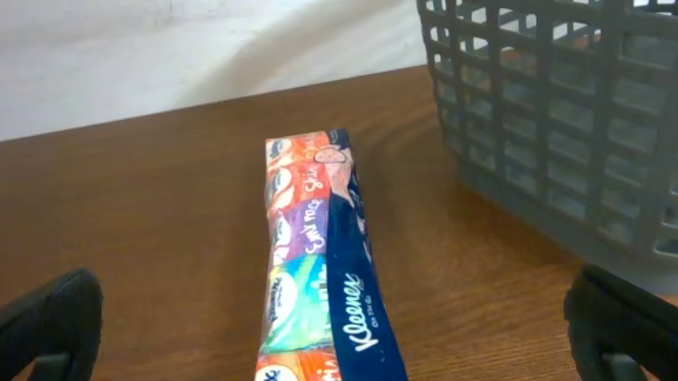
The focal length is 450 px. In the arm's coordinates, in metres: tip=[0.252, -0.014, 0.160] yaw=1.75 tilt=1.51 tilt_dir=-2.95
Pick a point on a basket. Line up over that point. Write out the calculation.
Basket: at (601, 51)
Spot straight below the gripper: below the image
Offset right in the image ≈ 0.118 m
Offset up in the image ≈ 0.134 m
Image right, in the arm's axes = (cos(yaw), sin(yaw)) = (cos(1.75), sin(1.75)) = (-0.178, 0.984)
Image up, in the arm's axes = (-sin(yaw), cos(yaw)) = (-0.984, -0.178)
Move = offset right × image right + offset up × image up = 0.118 × (-0.178, 0.984) + 0.134 × (-0.984, -0.178) = (-0.153, 0.092) m
New position = tip + move = (0.252, -0.014) + (-0.153, 0.092) = (0.099, 0.078) m
Distance to move = √((-0.153)² + 0.092²) = 0.179 m
Already lined up (within 0.02 m)? 0.179 ≥ 0.02, so no
